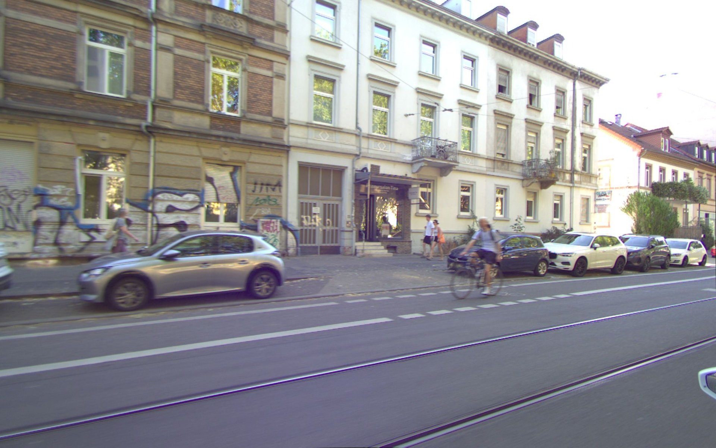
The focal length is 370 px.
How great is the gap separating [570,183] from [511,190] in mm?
6273

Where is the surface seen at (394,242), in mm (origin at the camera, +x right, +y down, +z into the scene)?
(1639, 711, 17755)

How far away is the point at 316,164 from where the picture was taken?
51.7 feet

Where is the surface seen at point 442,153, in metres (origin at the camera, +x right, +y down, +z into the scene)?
(4.08, -3.51, 18.37)

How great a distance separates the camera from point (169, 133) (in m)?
12.6

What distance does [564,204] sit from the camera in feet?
83.5

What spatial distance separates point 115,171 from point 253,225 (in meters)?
4.81

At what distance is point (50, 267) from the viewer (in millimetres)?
10377

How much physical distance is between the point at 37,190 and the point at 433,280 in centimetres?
1207

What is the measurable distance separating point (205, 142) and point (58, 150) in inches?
166

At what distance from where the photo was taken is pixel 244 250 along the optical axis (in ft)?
26.3

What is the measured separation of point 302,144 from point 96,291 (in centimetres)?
977

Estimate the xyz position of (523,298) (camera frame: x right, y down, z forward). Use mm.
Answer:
(3705, 1572, 8351)

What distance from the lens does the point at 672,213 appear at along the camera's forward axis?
114 ft

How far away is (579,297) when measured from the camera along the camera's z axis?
844 cm

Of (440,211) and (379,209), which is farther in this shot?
(379,209)

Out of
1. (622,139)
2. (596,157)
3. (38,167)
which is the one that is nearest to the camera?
(38,167)

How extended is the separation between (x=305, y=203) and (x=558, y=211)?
18626 millimetres

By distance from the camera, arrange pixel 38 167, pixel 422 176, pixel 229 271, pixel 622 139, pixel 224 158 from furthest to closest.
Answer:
pixel 622 139 → pixel 422 176 → pixel 224 158 → pixel 38 167 → pixel 229 271

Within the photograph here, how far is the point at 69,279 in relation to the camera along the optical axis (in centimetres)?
891

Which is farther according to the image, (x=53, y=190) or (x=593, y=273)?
(x=593, y=273)

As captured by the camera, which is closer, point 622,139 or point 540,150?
point 540,150

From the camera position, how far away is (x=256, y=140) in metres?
13.9
